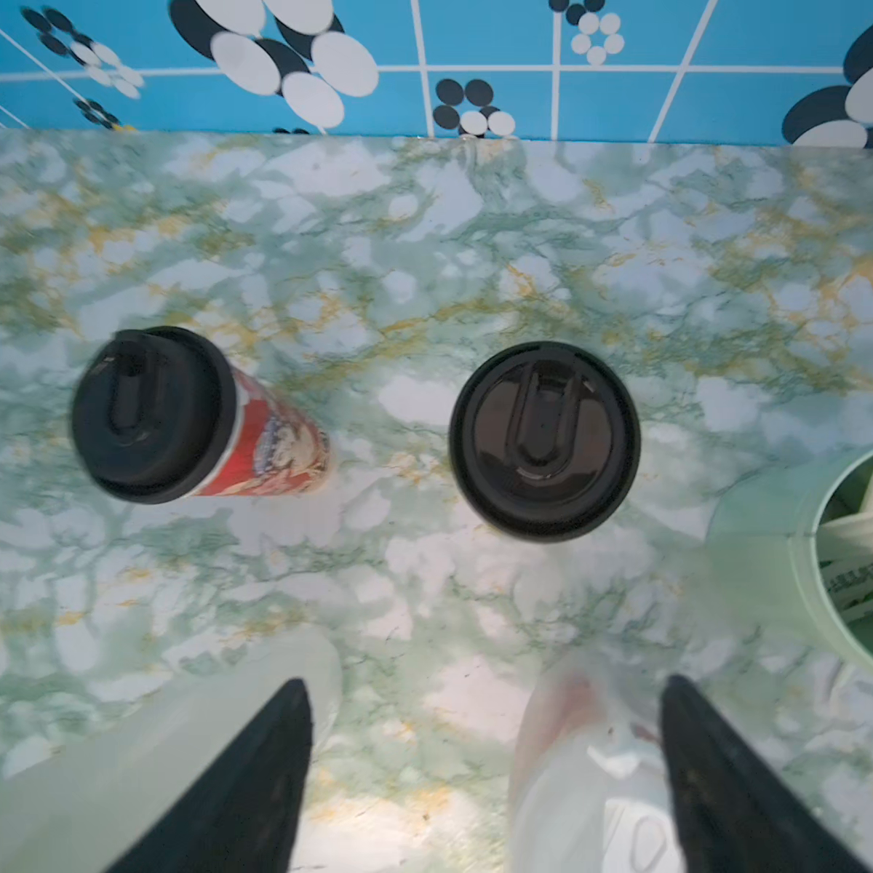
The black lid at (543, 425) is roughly 0.084 metres across.
